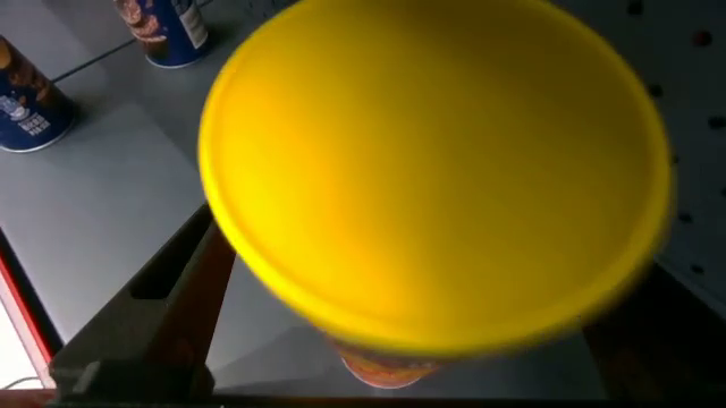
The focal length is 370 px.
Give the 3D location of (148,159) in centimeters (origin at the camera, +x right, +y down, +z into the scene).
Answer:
(-18.0, -3.9, 31.4)

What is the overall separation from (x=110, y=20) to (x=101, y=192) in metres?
0.234

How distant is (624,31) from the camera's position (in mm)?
156

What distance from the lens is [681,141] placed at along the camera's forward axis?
0.167m

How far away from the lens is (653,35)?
15.0 centimetres

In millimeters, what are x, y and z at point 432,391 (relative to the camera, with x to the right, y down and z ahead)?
(43, 111, 222)

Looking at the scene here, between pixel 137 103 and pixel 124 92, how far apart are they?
0.077 ft

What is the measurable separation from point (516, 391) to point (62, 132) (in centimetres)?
41.1

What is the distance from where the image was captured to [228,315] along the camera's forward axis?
0.813 ft

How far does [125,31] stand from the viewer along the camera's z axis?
1.312 feet

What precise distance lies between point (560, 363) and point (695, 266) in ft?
0.301

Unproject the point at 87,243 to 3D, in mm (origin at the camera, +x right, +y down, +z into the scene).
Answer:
(-203, 28, 276)

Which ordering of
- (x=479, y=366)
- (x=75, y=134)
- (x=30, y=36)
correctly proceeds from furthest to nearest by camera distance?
1. (x=30, y=36)
2. (x=75, y=134)
3. (x=479, y=366)

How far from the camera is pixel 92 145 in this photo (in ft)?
1.056

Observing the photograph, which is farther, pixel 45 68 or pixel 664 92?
pixel 45 68

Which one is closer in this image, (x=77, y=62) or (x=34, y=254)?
(x=34, y=254)

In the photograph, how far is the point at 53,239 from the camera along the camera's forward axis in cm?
27.7

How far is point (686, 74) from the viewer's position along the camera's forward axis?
0.496 feet

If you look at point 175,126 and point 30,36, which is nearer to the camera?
point 175,126

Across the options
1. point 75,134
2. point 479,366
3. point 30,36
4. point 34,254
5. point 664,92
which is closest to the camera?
point 664,92

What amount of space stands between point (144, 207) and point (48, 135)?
0.396 ft

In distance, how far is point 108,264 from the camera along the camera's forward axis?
26.7 cm
